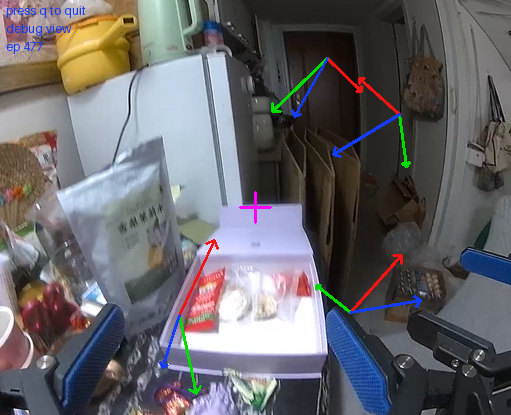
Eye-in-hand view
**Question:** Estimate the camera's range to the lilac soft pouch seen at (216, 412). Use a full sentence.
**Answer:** The estimated depth of the lilac soft pouch seen at (216, 412) from the camera is 22.7 cm.

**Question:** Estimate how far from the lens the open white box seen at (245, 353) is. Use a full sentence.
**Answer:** The open white box seen at (245, 353) sits 28.2 cm from the camera.

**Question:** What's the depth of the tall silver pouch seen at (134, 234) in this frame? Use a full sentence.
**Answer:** The depth of the tall silver pouch seen at (134, 234) is 34.7 cm.

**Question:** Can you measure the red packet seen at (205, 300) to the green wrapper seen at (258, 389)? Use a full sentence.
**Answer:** Measured point to point, the red packet seen at (205, 300) and the green wrapper seen at (258, 389) are 18.6 cm apart.

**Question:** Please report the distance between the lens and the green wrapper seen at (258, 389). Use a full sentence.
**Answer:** From where the picture was taken, the green wrapper seen at (258, 389) is about 26.7 cm away.

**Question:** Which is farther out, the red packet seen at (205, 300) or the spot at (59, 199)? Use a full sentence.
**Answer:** When the red packet seen at (205, 300) and the spot at (59, 199) are compared by camera distance, the farther is the red packet seen at (205, 300).

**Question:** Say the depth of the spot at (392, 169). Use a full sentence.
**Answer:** Measured from the camera, the spot at (392, 169) is 258.0 cm away.

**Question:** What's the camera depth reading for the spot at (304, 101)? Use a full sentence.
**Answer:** The scene depth at the spot at (304, 101) is 318.8 cm.

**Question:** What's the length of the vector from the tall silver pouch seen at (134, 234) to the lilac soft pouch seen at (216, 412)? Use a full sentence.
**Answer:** Going straight from the tall silver pouch seen at (134, 234) to the lilac soft pouch seen at (216, 412) covers 26.6 cm.

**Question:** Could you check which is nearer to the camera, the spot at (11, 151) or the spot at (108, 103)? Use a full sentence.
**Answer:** In this photo, of the spot at (11, 151) and the spot at (108, 103), the one closer to the camera is the spot at (11, 151).

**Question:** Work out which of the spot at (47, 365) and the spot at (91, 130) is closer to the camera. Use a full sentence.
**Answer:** Of the spot at (47, 365) and the spot at (91, 130), the one in front from the camera's view is the spot at (47, 365).

